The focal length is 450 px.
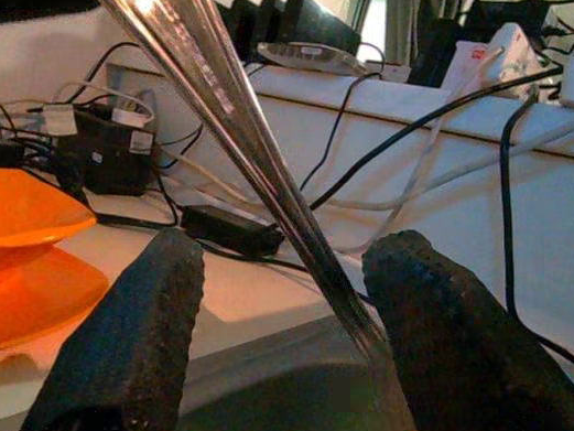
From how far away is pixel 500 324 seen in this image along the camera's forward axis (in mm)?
69

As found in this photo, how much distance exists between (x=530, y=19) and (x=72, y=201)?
1.537ft

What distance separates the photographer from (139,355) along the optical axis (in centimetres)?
6.1

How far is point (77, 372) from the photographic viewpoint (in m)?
0.059

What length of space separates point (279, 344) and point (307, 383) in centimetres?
3.7

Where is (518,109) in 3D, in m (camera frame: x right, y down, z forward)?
(0.188, -0.086, 0.367)

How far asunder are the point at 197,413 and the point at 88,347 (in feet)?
0.745

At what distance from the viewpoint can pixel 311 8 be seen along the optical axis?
0.636 meters

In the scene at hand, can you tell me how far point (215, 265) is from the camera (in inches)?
19.28

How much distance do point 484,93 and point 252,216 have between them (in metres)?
0.314

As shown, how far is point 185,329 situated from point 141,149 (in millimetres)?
643

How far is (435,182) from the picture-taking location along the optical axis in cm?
40.0

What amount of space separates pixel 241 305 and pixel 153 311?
0.345 meters

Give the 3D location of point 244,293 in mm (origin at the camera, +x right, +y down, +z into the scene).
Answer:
(-43, 77, 435)

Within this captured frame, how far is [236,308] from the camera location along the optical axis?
1.309 feet

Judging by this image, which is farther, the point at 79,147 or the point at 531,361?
the point at 79,147

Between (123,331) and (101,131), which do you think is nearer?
(123,331)

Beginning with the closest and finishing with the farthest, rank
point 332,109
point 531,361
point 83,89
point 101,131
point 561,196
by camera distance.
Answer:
point 531,361
point 561,196
point 332,109
point 101,131
point 83,89

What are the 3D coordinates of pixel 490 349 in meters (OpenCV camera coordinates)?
(0.029, 0.019, 0.065)

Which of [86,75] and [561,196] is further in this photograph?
[86,75]

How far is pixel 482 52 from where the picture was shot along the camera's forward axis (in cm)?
47.2

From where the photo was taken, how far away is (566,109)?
37.0 centimetres

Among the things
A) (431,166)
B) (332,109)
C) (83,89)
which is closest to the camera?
(431,166)
